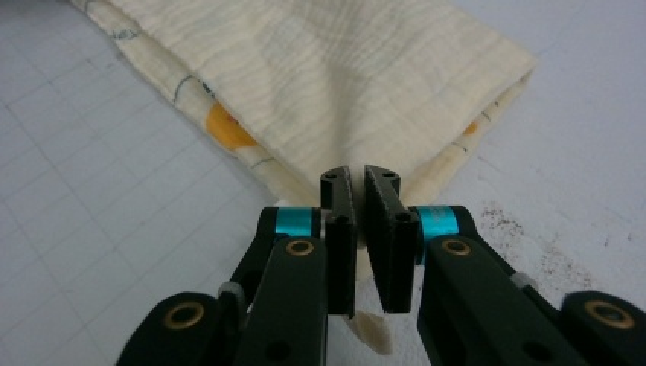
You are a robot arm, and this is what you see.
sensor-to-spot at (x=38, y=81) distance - 18.8 cm.
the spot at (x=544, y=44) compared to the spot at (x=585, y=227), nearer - The spot at (x=585, y=227).
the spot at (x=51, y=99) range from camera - 18.0 cm.
